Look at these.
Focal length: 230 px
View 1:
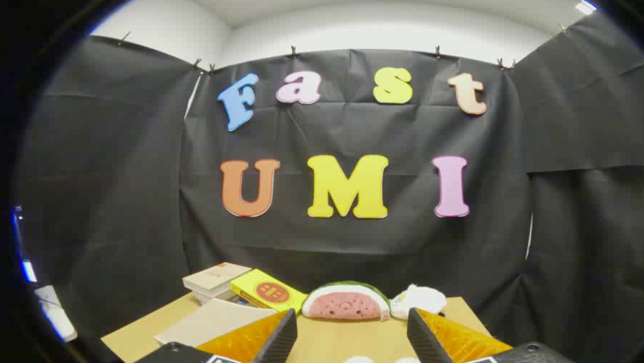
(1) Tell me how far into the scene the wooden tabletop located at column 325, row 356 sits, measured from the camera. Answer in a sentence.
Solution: The range from the camera to the wooden tabletop located at column 325, row 356 is 44.6 centimeters.
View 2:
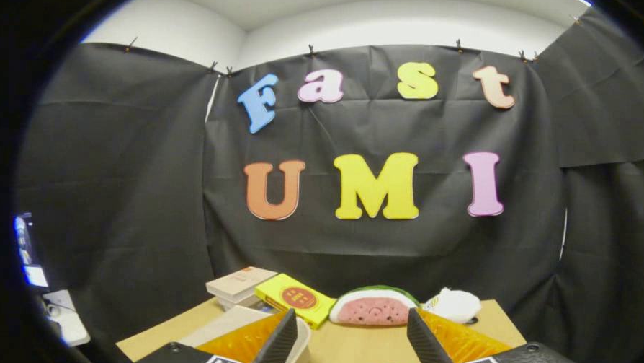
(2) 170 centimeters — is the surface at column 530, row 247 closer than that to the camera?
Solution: yes
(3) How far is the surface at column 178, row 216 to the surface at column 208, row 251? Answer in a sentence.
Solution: distance from the surface at column 178, row 216 to the surface at column 208, row 251 is roughly 29.1 centimeters
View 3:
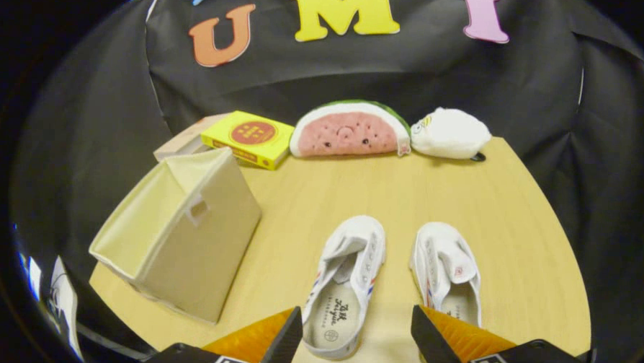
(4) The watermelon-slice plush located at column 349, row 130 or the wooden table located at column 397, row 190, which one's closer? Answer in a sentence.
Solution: Between the watermelon-slice plush located at column 349, row 130 and the wooden table located at column 397, row 190, the nearer to the camera turns out to be the wooden table.
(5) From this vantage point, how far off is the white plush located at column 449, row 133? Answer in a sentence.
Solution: The camera depth at the white plush located at column 449, row 133 is 46.4 centimeters.
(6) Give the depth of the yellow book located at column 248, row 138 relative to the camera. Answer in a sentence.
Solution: Measured from the camera, the yellow book located at column 248, row 138 is 63.0 centimeters away.
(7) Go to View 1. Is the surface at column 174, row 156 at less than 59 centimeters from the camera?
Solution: no
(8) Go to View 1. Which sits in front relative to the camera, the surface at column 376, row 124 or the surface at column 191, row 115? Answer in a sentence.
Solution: When the surface at column 376, row 124 and the surface at column 191, row 115 are compared by distance to the camera, the closer is the surface at column 376, row 124.
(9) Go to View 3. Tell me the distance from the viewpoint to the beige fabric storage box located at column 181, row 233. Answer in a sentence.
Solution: The distance from the camera to the beige fabric storage box located at column 181, row 233 comes out to 24.4 centimeters.
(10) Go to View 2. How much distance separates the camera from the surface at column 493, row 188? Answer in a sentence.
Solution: Looking through the camera, the surface at column 493, row 188 is about 79.5 centimeters away.
